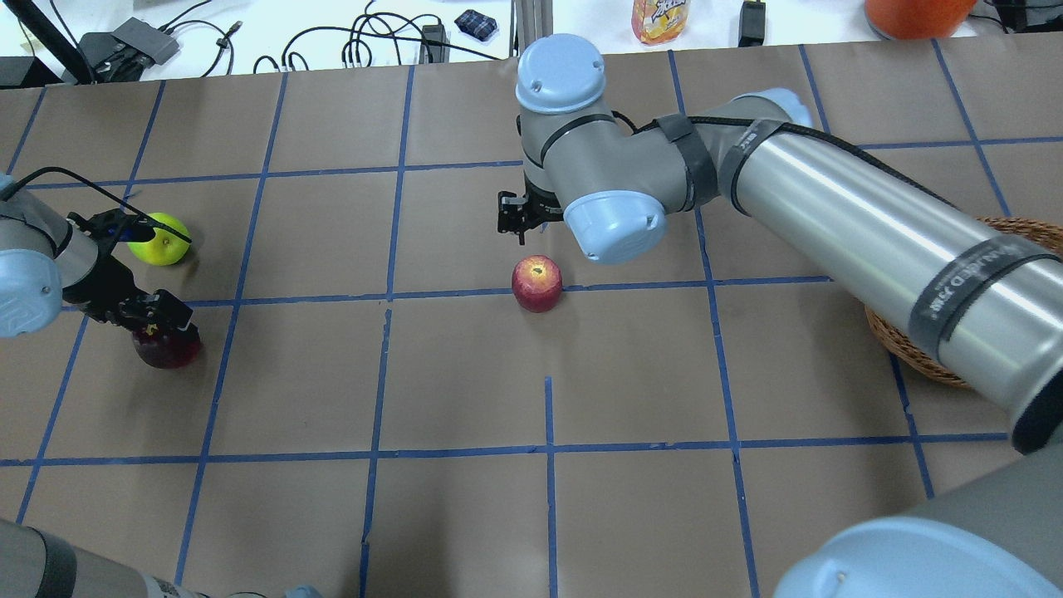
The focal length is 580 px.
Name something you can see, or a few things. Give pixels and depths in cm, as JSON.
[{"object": "orange bucket with grey lid", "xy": [908, 20], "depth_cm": 109.6}, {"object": "dark blue small pouch", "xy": [477, 26], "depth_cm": 120.9}, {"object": "black power adapter", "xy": [751, 25], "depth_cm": 115.3}, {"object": "black monitor stand", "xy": [15, 72], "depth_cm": 117.1}, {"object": "yellow juice bottle", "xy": [653, 22], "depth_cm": 114.9}]
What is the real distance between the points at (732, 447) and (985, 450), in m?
0.322
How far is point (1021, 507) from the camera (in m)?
0.195
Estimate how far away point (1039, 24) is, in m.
1.092
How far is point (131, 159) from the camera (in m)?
1.039
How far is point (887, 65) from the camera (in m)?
1.032
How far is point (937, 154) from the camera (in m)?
0.944
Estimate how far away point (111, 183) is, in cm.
102.1
